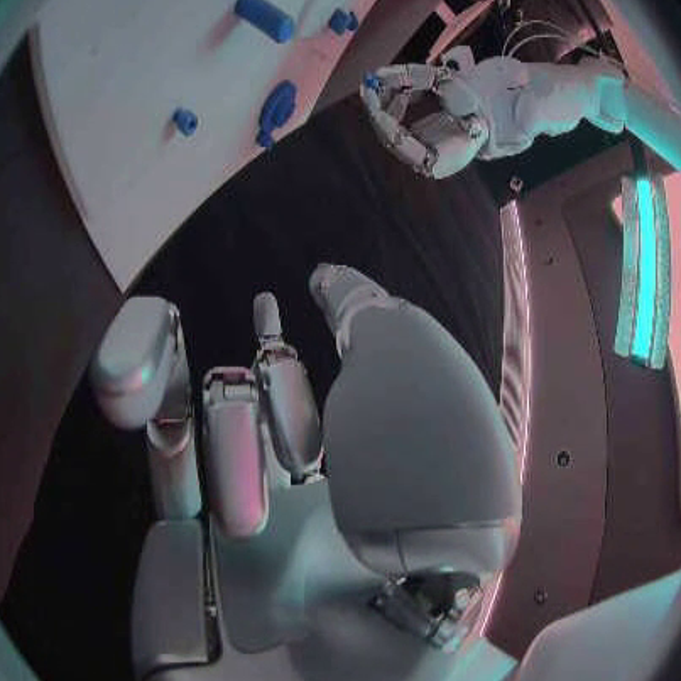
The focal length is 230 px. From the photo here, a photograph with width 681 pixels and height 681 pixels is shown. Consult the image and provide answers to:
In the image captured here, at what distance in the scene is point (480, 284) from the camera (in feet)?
5.268

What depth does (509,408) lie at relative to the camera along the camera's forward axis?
1570mm

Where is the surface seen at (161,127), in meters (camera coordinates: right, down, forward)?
(-0.124, -0.123, 0.103)

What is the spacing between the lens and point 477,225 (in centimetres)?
172.2

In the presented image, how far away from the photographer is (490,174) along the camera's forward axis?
7.581 feet

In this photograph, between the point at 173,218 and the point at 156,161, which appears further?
the point at 173,218

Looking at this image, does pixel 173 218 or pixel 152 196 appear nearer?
pixel 152 196

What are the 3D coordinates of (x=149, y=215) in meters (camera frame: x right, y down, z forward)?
(-0.173, -0.094, 0.152)

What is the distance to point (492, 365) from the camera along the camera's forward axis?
1.654 meters

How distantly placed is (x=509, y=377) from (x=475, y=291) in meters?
0.775

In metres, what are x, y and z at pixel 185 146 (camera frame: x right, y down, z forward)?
(-0.131, -0.136, 0.141)

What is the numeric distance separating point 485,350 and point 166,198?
1.907 metres

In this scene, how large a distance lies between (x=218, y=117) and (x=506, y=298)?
2700 millimetres

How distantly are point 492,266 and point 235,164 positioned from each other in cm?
231.4

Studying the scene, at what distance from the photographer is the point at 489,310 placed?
1681 mm

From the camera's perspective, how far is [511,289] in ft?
6.811

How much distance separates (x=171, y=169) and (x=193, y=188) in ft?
0.183

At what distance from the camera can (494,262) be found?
192.5 cm

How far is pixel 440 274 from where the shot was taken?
3.884ft

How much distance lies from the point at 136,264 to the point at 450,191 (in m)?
1.813
